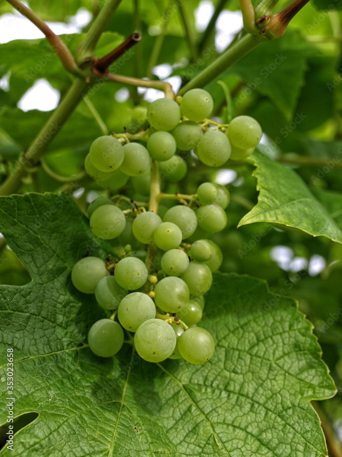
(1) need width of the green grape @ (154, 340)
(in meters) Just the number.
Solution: 0.016
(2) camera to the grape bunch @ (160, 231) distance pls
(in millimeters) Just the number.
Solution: 249
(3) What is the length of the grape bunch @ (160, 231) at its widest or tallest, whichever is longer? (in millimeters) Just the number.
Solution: 113
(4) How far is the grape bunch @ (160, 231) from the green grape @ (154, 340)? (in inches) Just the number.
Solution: 1.8
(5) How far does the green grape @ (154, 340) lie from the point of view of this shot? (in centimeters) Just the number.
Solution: 22.7
